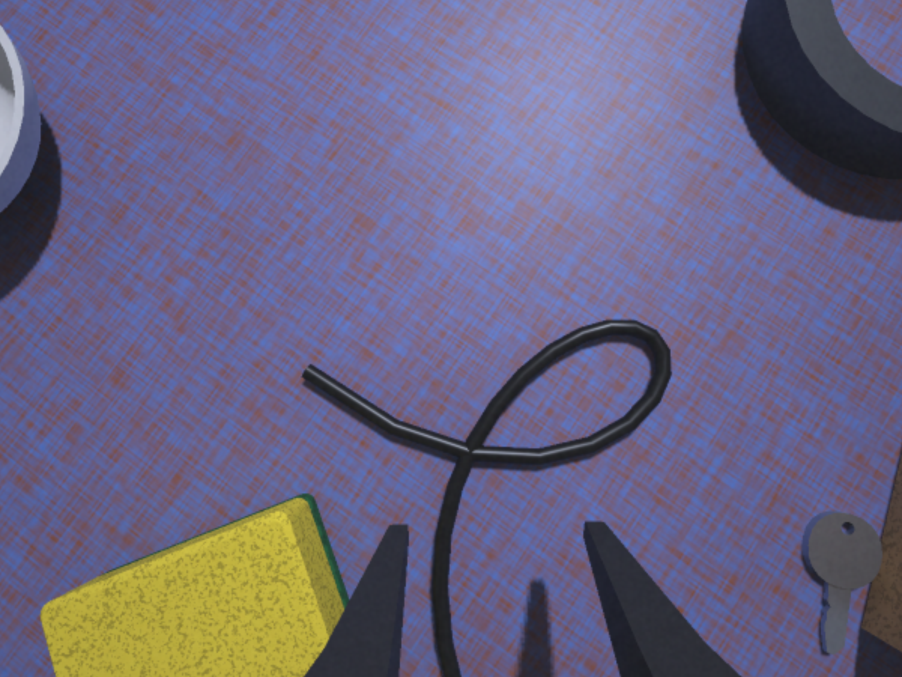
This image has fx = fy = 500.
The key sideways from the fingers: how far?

right 11.0 centimeters

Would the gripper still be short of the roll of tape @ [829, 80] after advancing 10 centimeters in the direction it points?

no

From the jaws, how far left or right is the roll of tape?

right 10.4 centimeters

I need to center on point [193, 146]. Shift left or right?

left

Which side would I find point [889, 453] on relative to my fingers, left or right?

right

